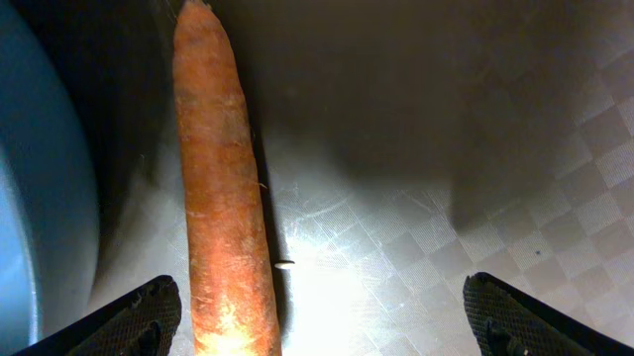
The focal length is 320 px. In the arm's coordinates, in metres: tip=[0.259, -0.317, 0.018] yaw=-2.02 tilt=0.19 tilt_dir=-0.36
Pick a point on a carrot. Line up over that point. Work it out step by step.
Carrot: pixel (236, 329)
Spot straight below the gripper: (318, 253)
Offset right in the picture ≈ -0.024 m
Offset up in the picture ≈ -0.013 m
Picture right, in the arm's axes = (cos(yaw), sin(yaw)) = (cos(-2.02), sin(-2.02)) = (-0.434, -0.901)
Picture up, in the arm's axes = (-sin(yaw), cos(yaw)) = (0.901, -0.434)
Move = offset right · picture right + offset up · picture up = -0.024 · (-0.434, -0.901) + (-0.013) · (0.901, -0.434) = (-0.001, 0.027) m
New position = tip + move = (0.259, -0.317) + (-0.001, 0.027) = (0.258, -0.290) m
Distance to move = √((-0.001)² + 0.027²) = 0.027 m
Already lined up (within 0.02 m)? 0.027 ≥ 0.02, so no
